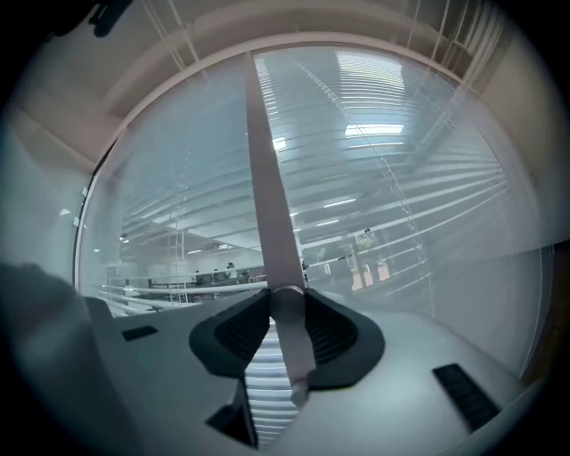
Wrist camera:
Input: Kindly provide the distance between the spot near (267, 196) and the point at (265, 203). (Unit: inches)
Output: approx. 0.3 in
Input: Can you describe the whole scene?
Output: A fisheye view looks past a gripper toward a large window or glass panel with slatted coverings and cords. A room with ceiling lights shows through or reflects in the glass, and a long pale strip runs up the middle of the view.
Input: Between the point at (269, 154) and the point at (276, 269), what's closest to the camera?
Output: the point at (276, 269)
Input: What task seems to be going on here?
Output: Possibly adjusting the window blinds
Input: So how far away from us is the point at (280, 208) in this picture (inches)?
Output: approx. 5.4 in
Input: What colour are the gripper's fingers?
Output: The gripper's fingers are black.
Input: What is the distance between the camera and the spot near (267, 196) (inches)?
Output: approx. 5.6 in
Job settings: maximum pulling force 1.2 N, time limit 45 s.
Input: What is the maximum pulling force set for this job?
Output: 1.2 N
